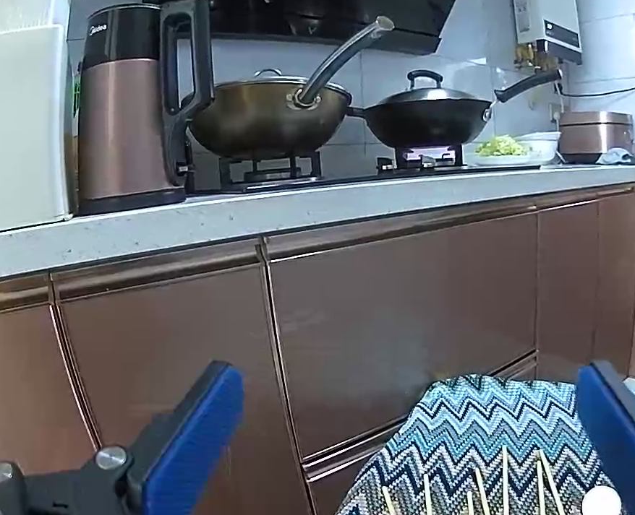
Input: Between the kettle @ (126, 108) and the point at (380, 116), how far is it in centimetres?
Output: 64.5
